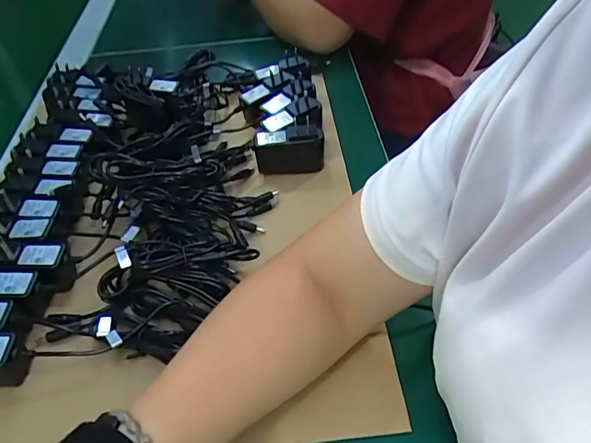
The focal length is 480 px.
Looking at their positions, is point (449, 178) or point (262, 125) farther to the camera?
point (262, 125)

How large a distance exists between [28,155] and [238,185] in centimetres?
21.5

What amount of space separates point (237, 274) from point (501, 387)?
256 mm

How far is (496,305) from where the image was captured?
0.22 meters

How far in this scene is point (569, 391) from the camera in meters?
0.20

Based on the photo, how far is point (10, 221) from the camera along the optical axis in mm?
433

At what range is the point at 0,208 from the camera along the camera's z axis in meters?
0.45

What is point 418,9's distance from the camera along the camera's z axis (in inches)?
29.22

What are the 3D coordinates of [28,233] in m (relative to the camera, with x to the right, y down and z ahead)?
(-0.236, 0.011, 0.426)

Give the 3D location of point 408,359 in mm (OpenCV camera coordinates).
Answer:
(88, 108, 374)

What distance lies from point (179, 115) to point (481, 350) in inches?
16.05

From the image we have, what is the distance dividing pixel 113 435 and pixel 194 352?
65 millimetres

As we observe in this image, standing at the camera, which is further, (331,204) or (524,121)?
(331,204)

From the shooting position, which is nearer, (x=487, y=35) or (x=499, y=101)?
(x=499, y=101)

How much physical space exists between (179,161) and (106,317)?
0.617 feet

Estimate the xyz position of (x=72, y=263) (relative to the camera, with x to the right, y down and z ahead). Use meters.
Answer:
(-0.193, 0.036, 0.416)

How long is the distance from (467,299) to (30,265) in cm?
34.8

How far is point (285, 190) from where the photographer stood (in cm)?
50.1

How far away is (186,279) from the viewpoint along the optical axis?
40.4 centimetres

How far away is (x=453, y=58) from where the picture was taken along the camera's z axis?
0.84 meters

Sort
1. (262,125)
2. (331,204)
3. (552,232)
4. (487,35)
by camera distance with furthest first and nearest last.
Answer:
(487,35)
(262,125)
(331,204)
(552,232)

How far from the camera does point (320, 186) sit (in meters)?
0.51

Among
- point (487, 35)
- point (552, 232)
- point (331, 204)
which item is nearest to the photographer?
point (552, 232)
